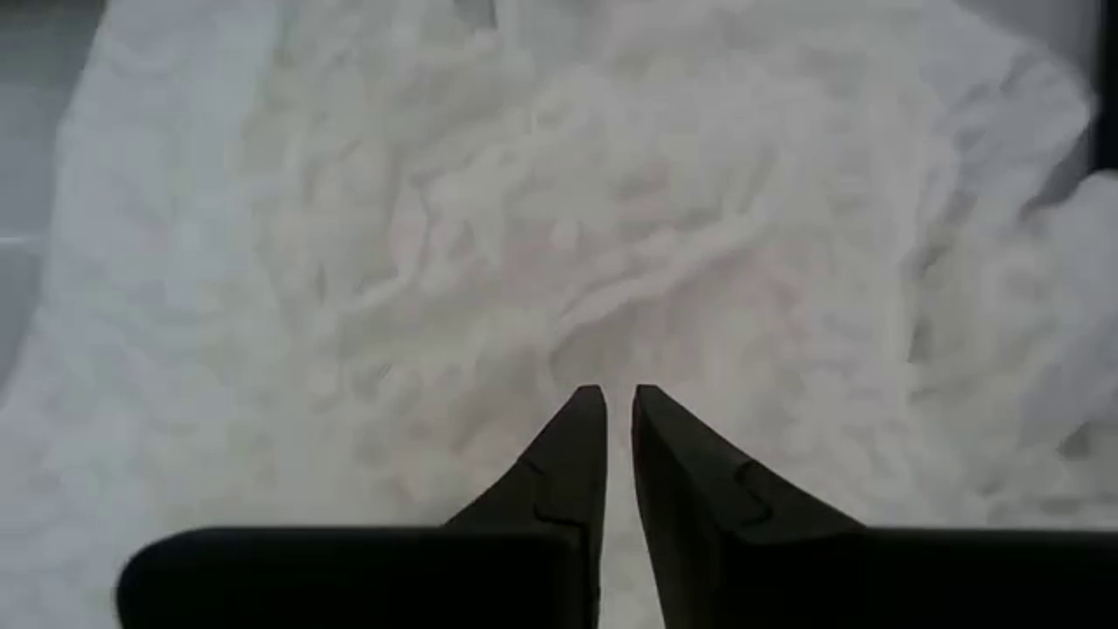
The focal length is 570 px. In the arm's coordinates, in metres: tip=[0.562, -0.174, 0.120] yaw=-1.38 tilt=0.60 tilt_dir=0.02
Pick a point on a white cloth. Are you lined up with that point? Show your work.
White cloth: pixel (413, 221)
Spot straight below the gripper: (565, 428)
Error right in the picture ≈ -0.056 m
Error up in the picture ≈ 0.073 m
Picture right, in the arm's axes = (cos(yaw), sin(yaw)) = (cos(-1.38), sin(-1.38)) = (0.190, -0.982)
Picture up, in the arm's axes = (-sin(yaw), cos(yaw)) = (0.982, 0.190)
Move = error right * picture right + error up * picture up = -0.056 * (0.190, -0.982) + 0.073 * (0.982, 0.190) = (0.061, 0.069) m
New position = tip + move = (0.562, -0.174) + (0.061, 0.069) = (0.623, -0.105) m
Length of the move = sqrt(0.061^2 + 0.069^2) = 0.092 m
Lined up (within 0.02 m)? 0.092 >= 0.02, so no
